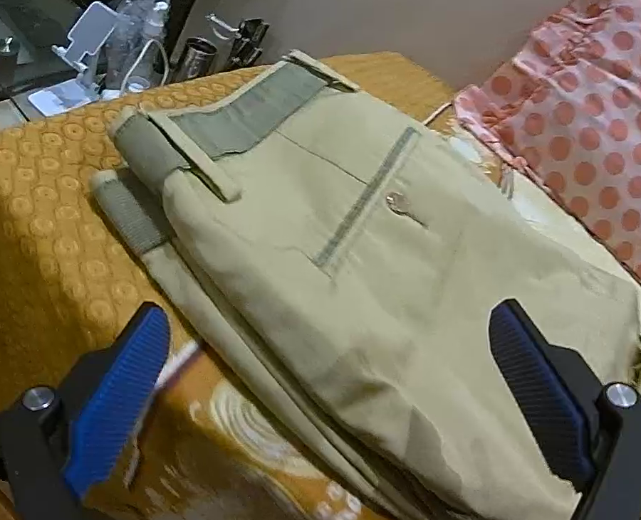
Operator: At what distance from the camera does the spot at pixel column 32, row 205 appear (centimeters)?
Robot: Roughly 13 cm from the viewpoint.
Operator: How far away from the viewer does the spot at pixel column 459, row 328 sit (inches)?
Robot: I'd estimate 7 in.
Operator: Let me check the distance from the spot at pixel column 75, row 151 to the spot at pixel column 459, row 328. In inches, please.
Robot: 7 in
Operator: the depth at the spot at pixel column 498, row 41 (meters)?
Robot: About 0.54 m from the camera.
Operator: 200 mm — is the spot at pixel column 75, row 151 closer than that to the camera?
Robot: Yes
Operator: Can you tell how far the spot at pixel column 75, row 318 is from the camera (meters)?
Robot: About 0.13 m from the camera.
